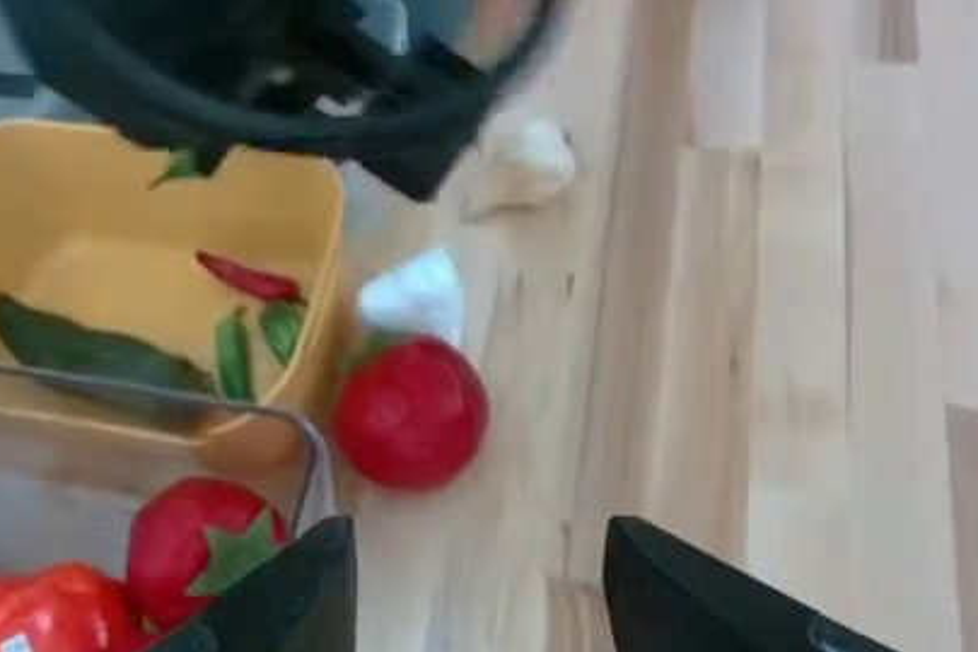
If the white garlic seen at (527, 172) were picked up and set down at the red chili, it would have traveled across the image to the left.
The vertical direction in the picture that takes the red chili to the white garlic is up.
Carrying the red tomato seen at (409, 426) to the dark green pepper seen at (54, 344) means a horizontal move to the left in the frame.
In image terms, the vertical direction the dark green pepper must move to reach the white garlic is up.
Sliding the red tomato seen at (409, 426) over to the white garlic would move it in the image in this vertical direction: up.
